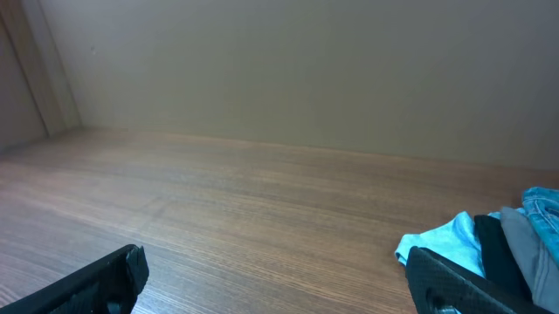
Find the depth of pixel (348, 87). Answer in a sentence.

It's about 0.564 m away.

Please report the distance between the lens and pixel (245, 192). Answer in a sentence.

It's about 0.498 m away.

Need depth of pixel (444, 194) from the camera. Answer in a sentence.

That's 0.452 m.

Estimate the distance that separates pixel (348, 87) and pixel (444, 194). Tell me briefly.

Roughly 0.261 m in a straight line.

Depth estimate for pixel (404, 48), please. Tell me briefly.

Estimated at 0.496 m.

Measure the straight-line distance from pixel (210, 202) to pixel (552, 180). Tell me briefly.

Close to 0.569 m.

